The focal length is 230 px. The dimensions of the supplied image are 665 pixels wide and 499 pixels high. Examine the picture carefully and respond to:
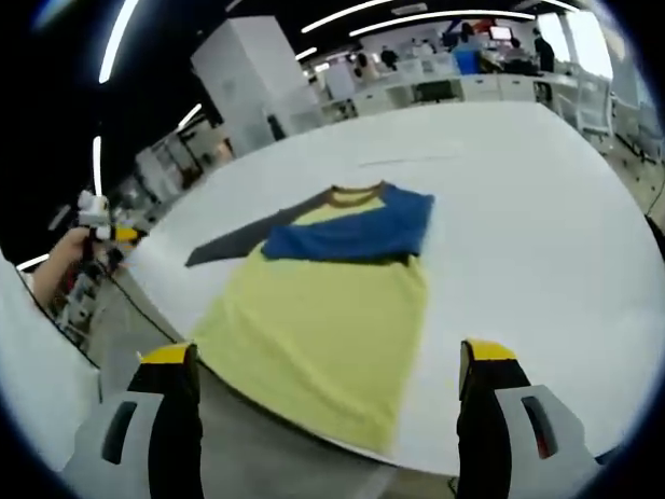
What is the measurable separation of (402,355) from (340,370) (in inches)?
2.75

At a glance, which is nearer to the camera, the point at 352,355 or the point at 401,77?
the point at 352,355

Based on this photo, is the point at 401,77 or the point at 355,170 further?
the point at 401,77

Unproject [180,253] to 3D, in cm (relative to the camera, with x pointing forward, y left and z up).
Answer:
(68.2, 53.6, -1.7)

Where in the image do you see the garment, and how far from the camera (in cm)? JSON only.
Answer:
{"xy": [326, 300], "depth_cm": 30.8}

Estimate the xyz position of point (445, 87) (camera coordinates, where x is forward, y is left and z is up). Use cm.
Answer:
(227.3, -156.9, 220.3)

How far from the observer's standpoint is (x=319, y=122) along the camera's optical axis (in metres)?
2.962

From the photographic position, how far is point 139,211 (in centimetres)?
406.0

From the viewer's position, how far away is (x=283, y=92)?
248.4 centimetres

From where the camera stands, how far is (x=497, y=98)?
1.375 metres

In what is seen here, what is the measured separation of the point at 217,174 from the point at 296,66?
2430mm

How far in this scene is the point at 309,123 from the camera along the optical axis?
9.351 feet

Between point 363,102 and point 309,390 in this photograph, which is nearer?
point 309,390

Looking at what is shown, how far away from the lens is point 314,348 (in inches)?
10.25

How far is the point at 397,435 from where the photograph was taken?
0.153 m

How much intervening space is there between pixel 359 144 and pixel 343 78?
1987 mm

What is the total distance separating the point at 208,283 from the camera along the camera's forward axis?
18.23 inches

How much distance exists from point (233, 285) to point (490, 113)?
96.7 centimetres
